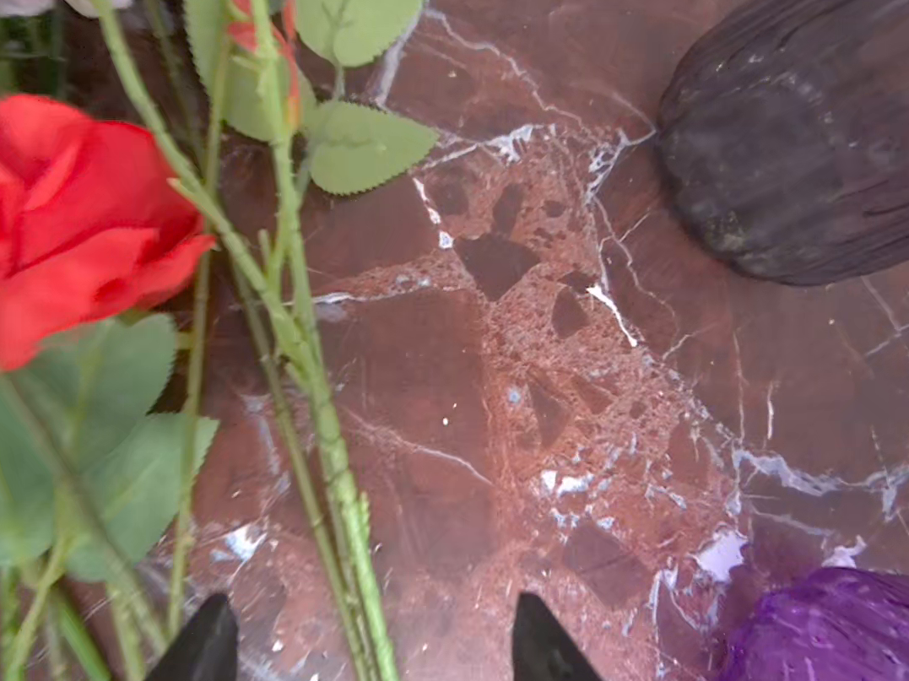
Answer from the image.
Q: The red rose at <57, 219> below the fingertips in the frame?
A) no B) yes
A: A
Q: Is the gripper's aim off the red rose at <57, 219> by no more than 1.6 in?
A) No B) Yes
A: A
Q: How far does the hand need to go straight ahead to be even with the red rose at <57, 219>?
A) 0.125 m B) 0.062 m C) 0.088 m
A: B
